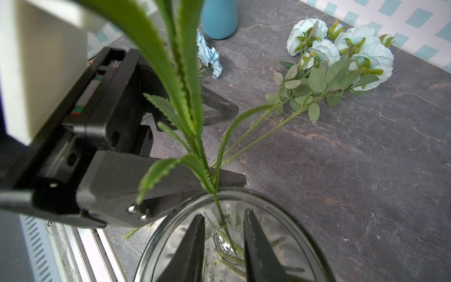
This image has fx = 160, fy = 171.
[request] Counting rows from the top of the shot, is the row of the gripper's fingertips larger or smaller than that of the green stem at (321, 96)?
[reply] The row number is larger for the gripper's fingertips.
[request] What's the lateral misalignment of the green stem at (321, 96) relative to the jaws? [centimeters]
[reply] To line the gripper up with the green stem at (321, 96), it needs to move 18.4 centimeters to the right.
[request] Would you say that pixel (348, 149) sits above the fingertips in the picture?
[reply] Yes.
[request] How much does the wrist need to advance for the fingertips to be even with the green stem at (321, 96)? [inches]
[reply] Depth-wise, along the approach, the green stem at (321, 96) lies in front of the fingers by 9.2 inches.
